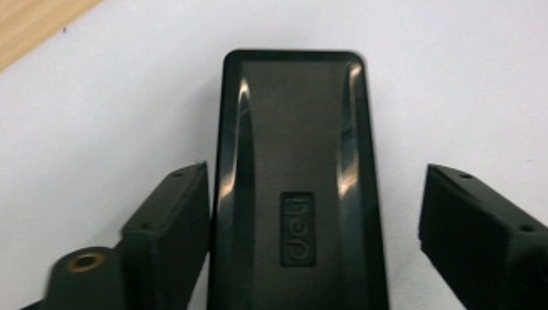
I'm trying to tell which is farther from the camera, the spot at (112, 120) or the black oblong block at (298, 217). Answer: spot at (112, 120)
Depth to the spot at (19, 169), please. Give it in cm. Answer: 14.4
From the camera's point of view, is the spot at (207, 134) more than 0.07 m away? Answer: yes
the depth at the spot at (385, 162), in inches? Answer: 5.7
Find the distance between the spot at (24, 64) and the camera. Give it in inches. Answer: 6.4
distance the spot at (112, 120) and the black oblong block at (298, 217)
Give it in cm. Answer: 9.3
